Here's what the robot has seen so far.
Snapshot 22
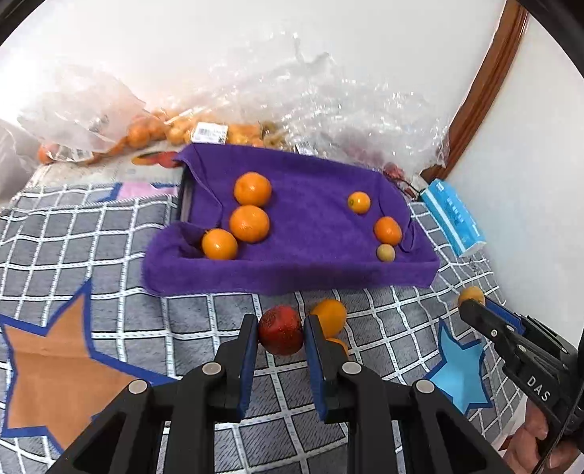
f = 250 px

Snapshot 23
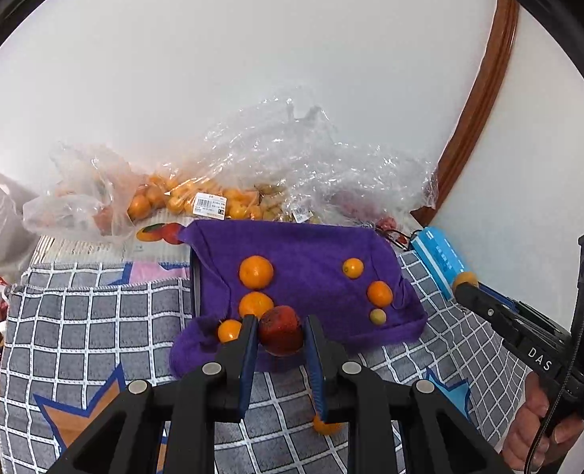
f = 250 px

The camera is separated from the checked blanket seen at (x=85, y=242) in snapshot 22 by 0.191 meters.
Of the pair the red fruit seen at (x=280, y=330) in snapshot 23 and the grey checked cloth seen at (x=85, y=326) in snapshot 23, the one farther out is the grey checked cloth.
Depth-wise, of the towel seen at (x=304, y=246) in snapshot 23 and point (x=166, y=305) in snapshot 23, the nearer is point (x=166, y=305) in snapshot 23.
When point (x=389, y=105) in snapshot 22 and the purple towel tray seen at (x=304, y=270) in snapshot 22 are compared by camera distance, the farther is point (x=389, y=105) in snapshot 22.
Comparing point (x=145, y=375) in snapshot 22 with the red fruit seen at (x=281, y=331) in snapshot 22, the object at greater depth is point (x=145, y=375) in snapshot 22.
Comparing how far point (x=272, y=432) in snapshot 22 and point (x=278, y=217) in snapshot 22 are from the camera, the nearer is point (x=272, y=432) in snapshot 22.
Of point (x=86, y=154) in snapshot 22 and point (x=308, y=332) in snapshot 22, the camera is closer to point (x=308, y=332) in snapshot 22.
